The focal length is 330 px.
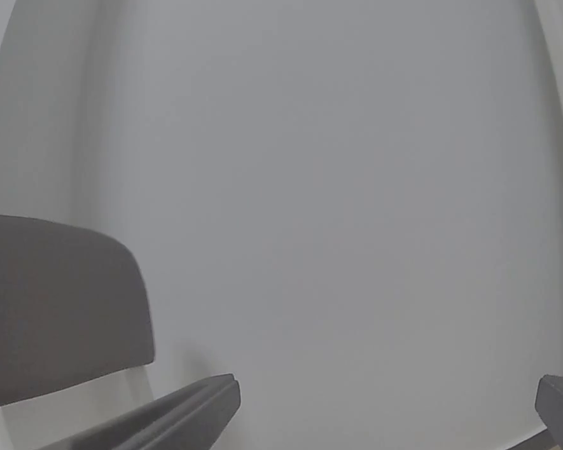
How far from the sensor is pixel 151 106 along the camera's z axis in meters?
0.693

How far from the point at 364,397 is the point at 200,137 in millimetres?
665

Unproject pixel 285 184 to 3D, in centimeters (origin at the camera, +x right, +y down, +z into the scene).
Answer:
(0.8, -8.6, 69.8)

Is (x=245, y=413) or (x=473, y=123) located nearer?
(x=245, y=413)

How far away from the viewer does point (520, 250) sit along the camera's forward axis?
719 millimetres

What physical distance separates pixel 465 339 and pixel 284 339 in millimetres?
442

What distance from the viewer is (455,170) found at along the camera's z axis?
72.3 centimetres

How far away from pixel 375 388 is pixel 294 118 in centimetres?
62.9

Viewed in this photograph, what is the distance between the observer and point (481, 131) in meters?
0.736

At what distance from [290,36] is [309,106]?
186 millimetres

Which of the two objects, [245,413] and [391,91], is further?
[391,91]

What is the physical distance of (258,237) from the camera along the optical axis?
27.04 inches

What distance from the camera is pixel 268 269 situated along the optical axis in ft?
2.242

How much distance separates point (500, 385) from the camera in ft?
2.254

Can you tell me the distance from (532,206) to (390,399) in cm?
65.0

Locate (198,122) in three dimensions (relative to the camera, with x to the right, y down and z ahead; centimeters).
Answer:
(-18.1, -21.3, 69.7)

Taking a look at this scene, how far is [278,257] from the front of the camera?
2.251 feet

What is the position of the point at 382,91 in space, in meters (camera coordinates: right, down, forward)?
(0.229, -0.323, 0.726)

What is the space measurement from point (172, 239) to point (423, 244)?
544 millimetres

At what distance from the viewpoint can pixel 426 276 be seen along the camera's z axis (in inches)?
27.54
